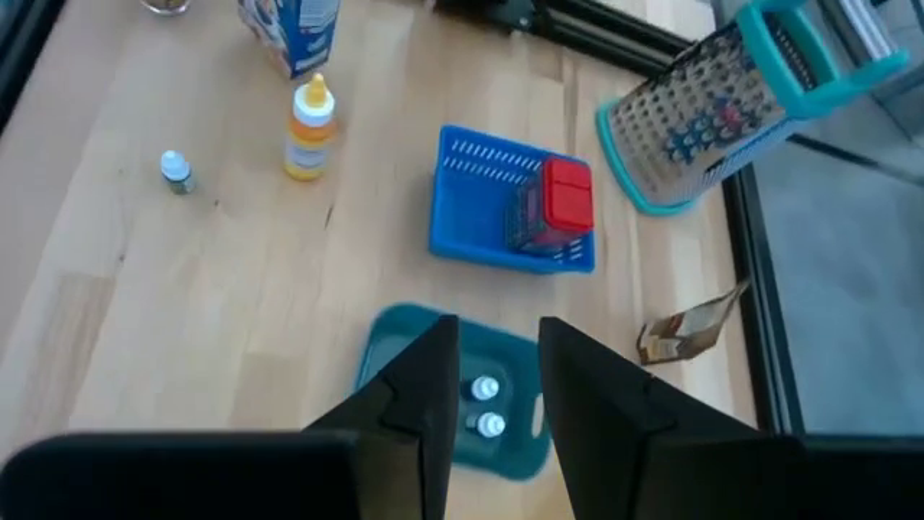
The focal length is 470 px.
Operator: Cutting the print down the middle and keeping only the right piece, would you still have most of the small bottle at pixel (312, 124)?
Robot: no
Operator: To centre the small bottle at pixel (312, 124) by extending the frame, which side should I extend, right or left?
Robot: left
